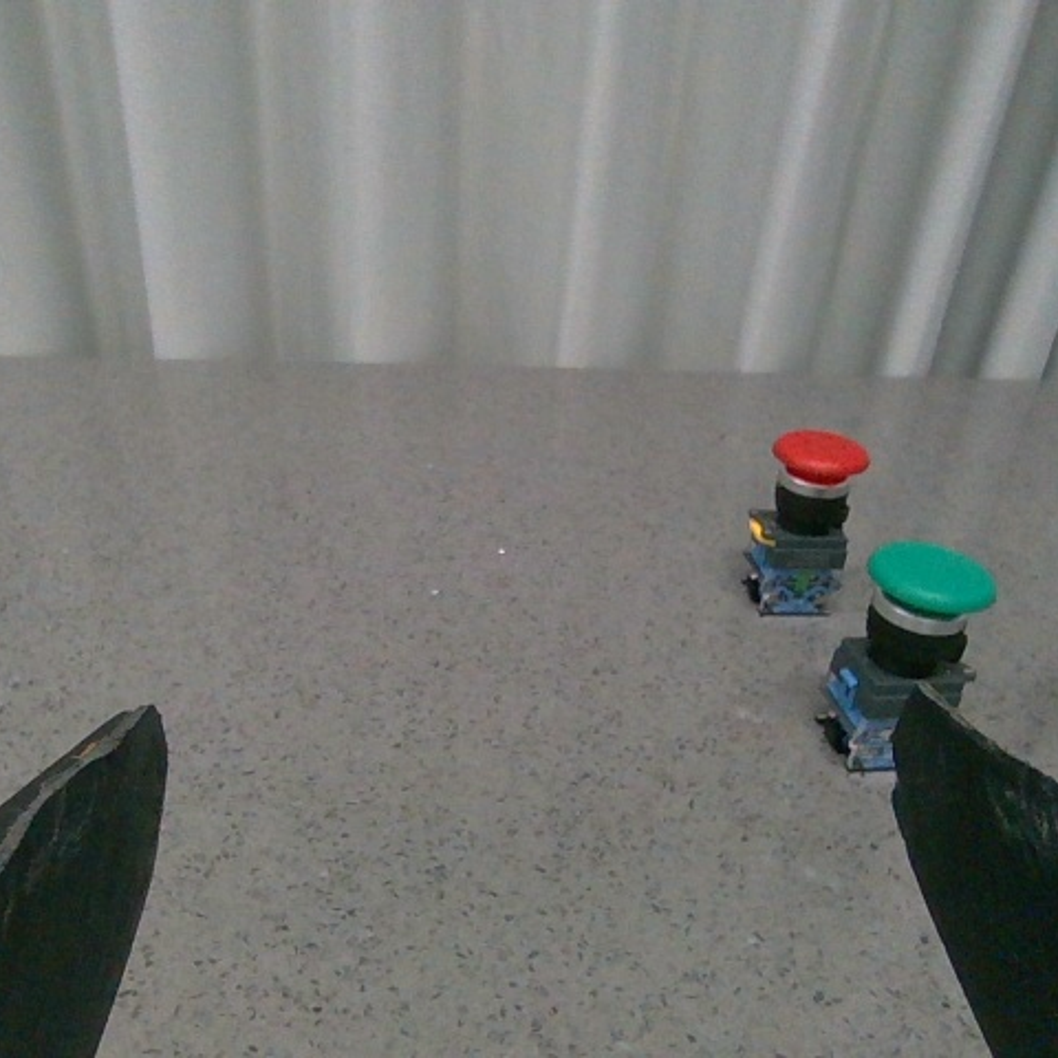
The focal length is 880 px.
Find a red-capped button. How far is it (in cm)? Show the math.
Location: (823, 457)
Opposite edges: (776, 457), (869, 457)
Size in pixels = 869 - 776 = 93 px
Real size: about 3.6 cm
Depth = focal length * real size / size in pixels = 880 * 3.6 / 93 = 34.1 cm
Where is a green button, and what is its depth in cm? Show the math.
Location: (926, 578)
Opposite edges: (873, 579), (992, 579)
Size in pixels = 992 - 873 = 119 px
Real size: about 3.7 cm
Depth = focal length * real size / size in pixels = 880 * 3.7 / 119 = 27.4 cm
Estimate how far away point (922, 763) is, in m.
0.094
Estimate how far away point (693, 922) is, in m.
0.251
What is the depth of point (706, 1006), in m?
0.229
